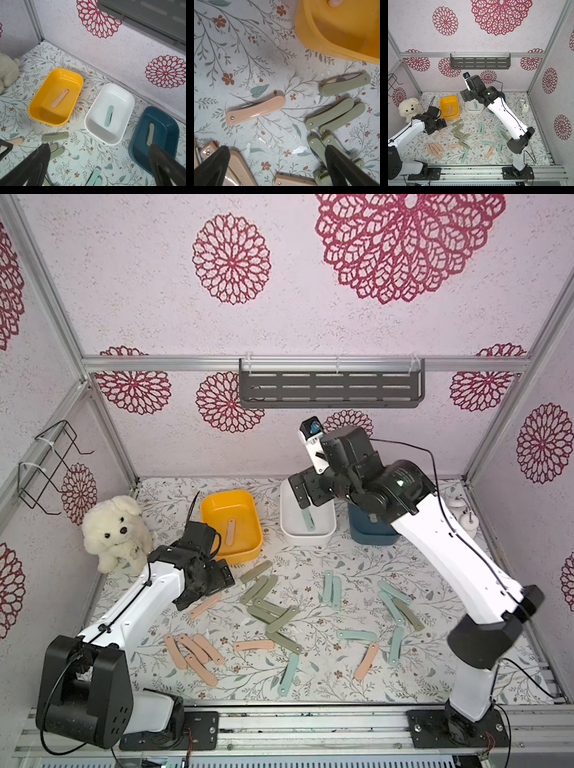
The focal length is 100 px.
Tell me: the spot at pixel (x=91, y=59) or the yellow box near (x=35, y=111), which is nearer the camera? yellow box near (x=35, y=111)
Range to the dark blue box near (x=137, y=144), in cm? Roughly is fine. 45
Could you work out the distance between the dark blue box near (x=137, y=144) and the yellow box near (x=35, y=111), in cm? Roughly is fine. 46
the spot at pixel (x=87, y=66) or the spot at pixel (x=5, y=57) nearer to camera spot at pixel (x=5, y=57)
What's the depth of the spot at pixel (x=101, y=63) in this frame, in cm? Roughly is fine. 60
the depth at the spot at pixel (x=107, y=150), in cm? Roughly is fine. 43
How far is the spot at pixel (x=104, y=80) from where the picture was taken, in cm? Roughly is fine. 59
